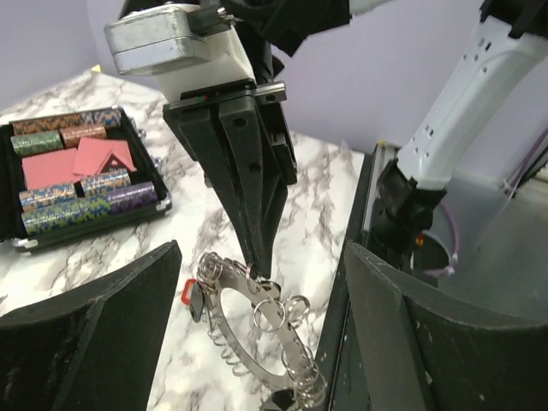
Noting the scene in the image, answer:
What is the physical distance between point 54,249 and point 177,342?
0.728ft

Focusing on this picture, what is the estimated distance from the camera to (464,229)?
61.7cm

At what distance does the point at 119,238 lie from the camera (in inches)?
19.09

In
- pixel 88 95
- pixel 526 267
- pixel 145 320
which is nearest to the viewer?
pixel 145 320

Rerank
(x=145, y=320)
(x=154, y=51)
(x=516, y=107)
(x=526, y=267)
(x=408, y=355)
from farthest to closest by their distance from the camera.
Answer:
1. (x=516, y=107)
2. (x=526, y=267)
3. (x=154, y=51)
4. (x=145, y=320)
5. (x=408, y=355)

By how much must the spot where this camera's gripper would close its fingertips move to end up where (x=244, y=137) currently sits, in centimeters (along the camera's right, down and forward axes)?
(-1.3, -6.2, 5.4)

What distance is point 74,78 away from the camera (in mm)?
793

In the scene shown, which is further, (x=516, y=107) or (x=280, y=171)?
(x=516, y=107)

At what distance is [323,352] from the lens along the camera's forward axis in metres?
0.42

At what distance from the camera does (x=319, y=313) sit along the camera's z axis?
1.478ft

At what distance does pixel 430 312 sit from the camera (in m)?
0.07

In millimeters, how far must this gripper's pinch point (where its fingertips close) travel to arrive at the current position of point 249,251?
87

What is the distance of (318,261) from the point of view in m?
0.51

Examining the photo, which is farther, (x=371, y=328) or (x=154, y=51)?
(x=154, y=51)

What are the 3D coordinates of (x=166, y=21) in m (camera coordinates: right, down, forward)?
(-0.051, -0.086, 0.153)

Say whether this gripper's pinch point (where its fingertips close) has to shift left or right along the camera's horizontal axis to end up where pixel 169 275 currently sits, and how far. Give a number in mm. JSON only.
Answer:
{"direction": "left", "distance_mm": 37}

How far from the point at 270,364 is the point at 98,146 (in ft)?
1.48

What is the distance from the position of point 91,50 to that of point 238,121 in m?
0.84

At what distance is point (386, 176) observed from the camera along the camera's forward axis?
48.3 centimetres

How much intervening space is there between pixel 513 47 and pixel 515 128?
0.41 metres

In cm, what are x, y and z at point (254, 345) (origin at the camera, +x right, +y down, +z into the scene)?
(-2.6, 16.5, 40.6)

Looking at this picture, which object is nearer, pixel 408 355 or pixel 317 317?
pixel 408 355

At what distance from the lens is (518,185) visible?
700mm

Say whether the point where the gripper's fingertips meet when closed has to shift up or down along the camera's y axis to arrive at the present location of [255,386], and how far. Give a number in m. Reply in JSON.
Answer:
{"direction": "down", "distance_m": 0.180}

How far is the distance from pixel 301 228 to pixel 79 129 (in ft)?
1.39

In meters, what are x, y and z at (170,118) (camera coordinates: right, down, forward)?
(-0.066, -0.057, 0.209)

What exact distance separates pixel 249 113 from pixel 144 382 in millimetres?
144
